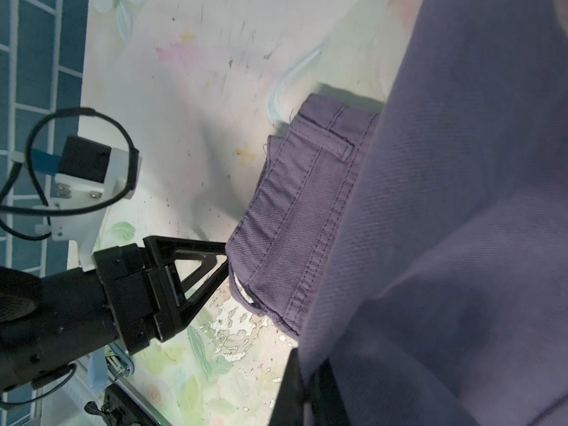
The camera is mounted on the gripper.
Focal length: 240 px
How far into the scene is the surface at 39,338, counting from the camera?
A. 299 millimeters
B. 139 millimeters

B.

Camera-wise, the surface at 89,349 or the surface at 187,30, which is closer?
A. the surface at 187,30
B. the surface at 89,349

B.

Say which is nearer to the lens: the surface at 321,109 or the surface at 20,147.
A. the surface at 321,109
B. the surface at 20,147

A.

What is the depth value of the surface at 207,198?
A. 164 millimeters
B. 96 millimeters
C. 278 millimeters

C.

